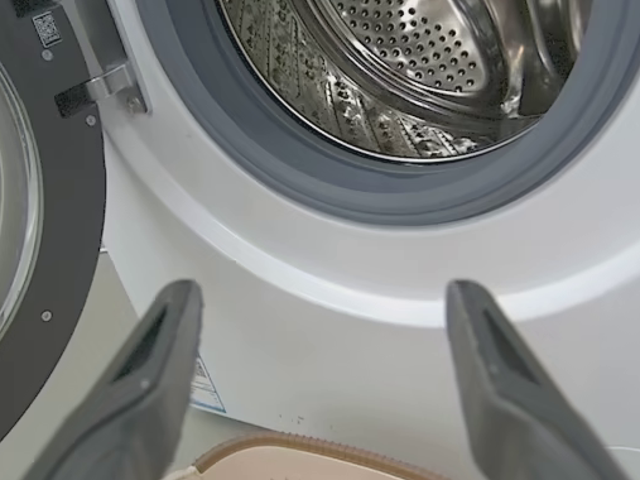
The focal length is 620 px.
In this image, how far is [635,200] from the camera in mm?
379

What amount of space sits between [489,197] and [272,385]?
32.4 centimetres

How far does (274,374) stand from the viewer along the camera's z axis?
62.2 centimetres

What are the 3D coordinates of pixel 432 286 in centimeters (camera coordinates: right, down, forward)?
(8.5, 3.6, 48.5)

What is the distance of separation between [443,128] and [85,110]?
1.513 feet

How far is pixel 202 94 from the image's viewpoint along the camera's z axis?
487mm

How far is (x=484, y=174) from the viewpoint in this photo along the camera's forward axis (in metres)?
0.417

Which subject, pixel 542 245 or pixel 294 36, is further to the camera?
pixel 294 36

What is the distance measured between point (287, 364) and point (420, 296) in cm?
17.4

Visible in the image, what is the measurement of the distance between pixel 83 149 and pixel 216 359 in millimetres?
265

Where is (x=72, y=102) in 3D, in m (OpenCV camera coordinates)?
(-0.191, -0.105, 0.482)

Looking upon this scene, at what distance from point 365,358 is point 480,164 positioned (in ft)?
0.678

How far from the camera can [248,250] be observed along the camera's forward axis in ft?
1.811

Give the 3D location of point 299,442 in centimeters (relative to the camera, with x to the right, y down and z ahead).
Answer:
(-1.9, 17.3, 52.8)

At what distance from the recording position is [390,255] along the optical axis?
490 millimetres

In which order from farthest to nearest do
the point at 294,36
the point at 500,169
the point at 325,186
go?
the point at 294,36
the point at 325,186
the point at 500,169

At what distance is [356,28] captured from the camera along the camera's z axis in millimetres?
812

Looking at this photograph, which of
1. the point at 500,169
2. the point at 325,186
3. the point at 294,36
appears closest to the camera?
the point at 500,169

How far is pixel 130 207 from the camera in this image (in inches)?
22.64

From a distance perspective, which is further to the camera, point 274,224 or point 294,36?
point 294,36

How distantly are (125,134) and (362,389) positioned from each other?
309mm

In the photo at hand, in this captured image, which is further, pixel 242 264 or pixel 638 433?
pixel 242 264

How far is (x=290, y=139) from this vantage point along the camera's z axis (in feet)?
1.708
